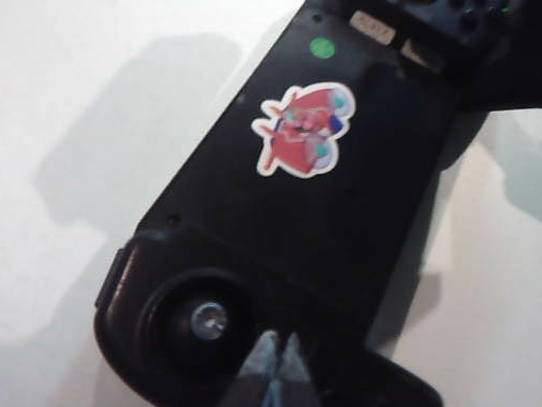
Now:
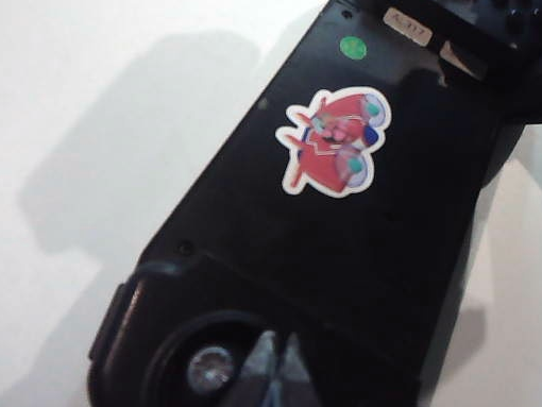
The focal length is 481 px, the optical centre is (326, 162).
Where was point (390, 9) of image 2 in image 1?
[356, 12]
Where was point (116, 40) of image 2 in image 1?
[116, 44]
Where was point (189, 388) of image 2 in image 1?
[174, 325]
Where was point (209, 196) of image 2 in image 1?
[193, 175]
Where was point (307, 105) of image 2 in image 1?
[280, 100]
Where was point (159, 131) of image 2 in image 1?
[154, 121]
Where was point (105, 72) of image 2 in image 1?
[107, 72]
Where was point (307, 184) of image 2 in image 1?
[278, 167]
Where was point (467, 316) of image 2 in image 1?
[424, 280]
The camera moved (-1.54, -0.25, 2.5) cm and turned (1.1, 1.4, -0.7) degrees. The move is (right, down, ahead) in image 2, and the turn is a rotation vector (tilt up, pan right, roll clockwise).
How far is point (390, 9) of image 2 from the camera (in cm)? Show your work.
Match in image 1: (356, 12)
Lens distortion: small
With the camera's turn undone = (356, 12) rotated by (-1.1, -1.4, 0.7) degrees = (346, 23)
Disparity in x = 346 - 390 = -44 px
Pixels from centre = 346 - 326 = 20 px
Depth = (focal length × move right - pixels from centre × move ahead) / disparity = (481 × (-1.54) - 20 × 2.5) / (-44) = (-740.74 - 50) / (-44) = -790.74 / (-44) = 18.0 cm
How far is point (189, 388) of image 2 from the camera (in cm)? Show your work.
Match in image 1: (174, 325)
Lens distortion: small
With the camera's turn undone = (174, 325) rotated by (-1.1, -1.4, 0.7) degrees = (158, 335)
Disparity in y = 335 - 388 = -53 px
Pixels from centre = 335 - 162 = 173 px
Depth = (focal length × move down - pixels from centre × move ahead) / disparity = (481 × (-0.25) - 173 × 2.5) / (-53) = (-120.25 - 432.5) / (-53) = -552.75 / (-53) = 10.4 cm
